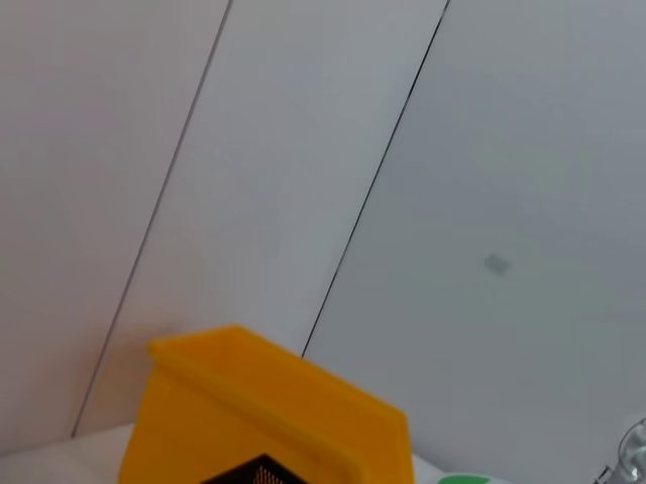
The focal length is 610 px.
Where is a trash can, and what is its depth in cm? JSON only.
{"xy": [263, 413], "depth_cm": 44.2}
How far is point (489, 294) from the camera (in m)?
0.788
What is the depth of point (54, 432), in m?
0.498
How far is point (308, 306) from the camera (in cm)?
82.2
